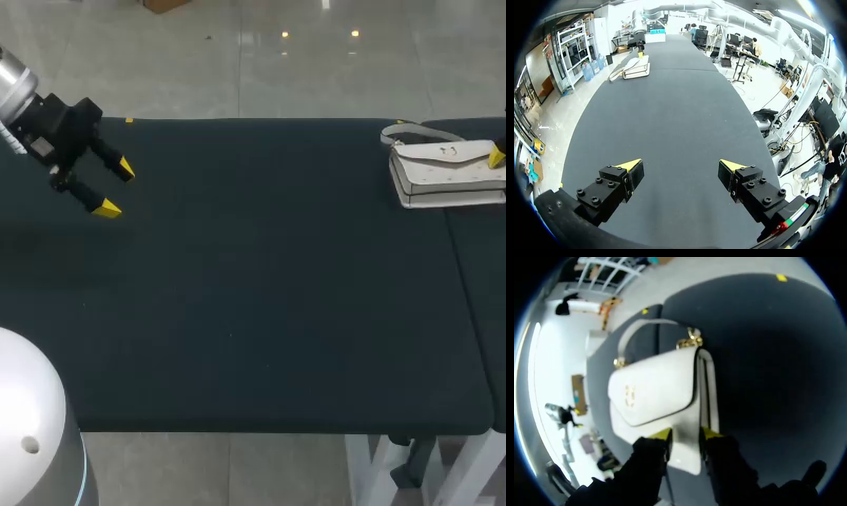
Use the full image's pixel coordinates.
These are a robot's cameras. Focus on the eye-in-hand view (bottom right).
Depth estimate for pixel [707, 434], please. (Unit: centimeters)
9.4
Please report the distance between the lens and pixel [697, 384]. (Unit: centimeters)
11.0
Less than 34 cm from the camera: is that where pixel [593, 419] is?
No
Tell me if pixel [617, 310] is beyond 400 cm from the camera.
No
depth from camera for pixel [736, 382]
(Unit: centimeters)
11.6
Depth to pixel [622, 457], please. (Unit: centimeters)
40.2
